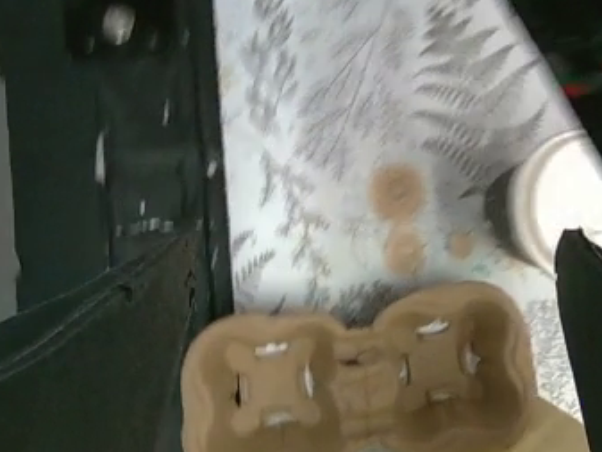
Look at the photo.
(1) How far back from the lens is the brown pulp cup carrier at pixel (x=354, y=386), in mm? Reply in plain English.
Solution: The estimated depth of the brown pulp cup carrier at pixel (x=354, y=386) from the camera is 433 mm.
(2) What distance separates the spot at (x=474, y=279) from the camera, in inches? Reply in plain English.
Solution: In camera coordinates, the spot at (x=474, y=279) has a depth of 18.9 in.
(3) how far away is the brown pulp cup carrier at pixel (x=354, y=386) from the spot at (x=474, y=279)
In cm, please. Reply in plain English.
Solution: The distance separating the spot at (x=474, y=279) and the brown pulp cup carrier at pixel (x=354, y=386) is roughly 11.5 cm.
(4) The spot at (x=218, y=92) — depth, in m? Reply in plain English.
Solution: Relative to the camera, the spot at (x=218, y=92) sits at a depth of 0.478 m.
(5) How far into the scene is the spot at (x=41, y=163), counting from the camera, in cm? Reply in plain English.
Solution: From where the picture was taken, the spot at (x=41, y=163) is about 46.9 cm away.
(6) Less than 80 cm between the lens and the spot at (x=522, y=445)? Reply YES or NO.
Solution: YES
